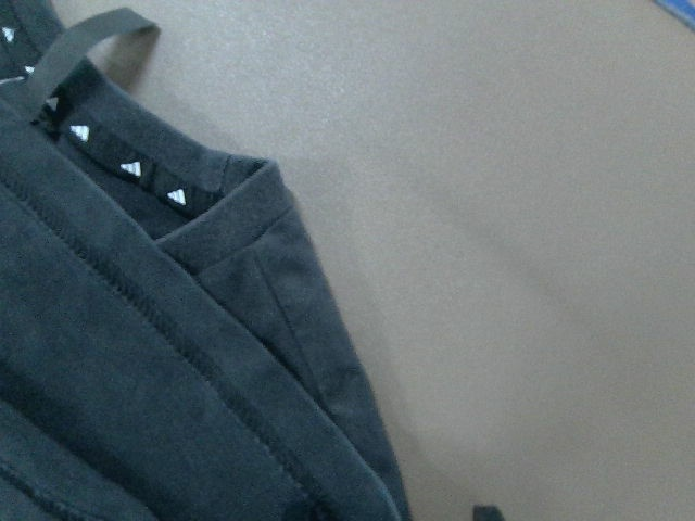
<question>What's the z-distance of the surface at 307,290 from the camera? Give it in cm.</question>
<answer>The surface at 307,290 sits about 15.5 centimeters away.</answer>
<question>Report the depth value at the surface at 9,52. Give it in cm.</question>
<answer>Estimated at 18.2 centimeters.</answer>
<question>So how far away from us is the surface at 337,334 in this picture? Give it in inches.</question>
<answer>It's 6.1 inches away.</answer>
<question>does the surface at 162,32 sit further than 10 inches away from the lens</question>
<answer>No</answer>
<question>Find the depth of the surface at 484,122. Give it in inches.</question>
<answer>The camera is 6.7 inches from the surface at 484,122.</answer>
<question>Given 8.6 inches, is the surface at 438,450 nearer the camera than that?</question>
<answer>Yes</answer>
